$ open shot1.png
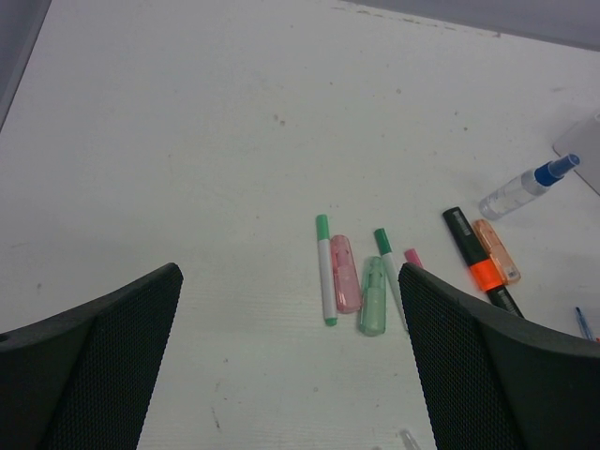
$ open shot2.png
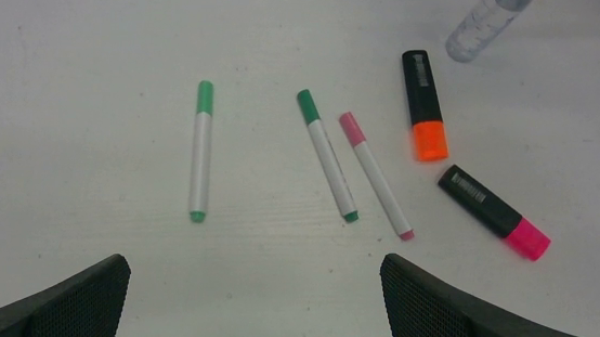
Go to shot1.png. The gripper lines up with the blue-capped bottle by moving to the right.
